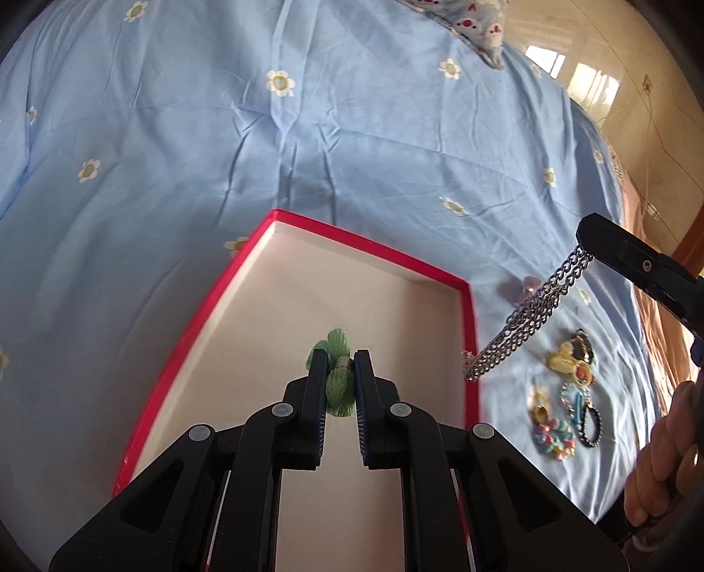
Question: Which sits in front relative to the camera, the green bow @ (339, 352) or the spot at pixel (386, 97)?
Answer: the green bow @ (339, 352)

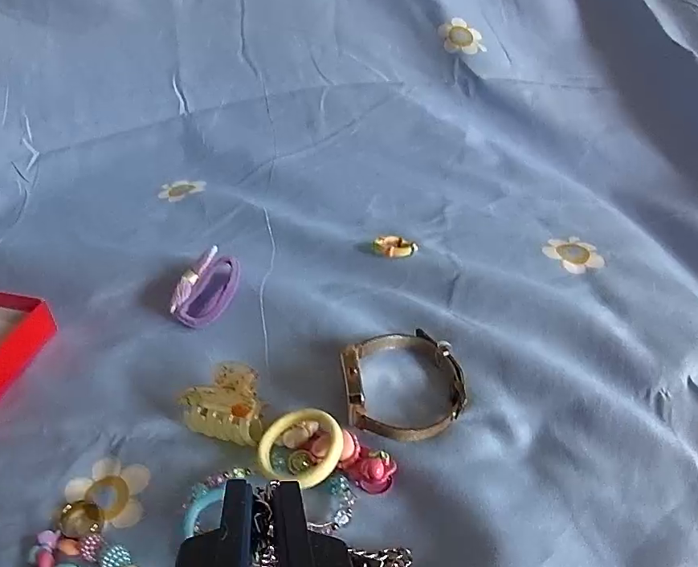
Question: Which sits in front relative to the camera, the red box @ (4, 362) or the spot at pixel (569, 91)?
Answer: the red box @ (4, 362)

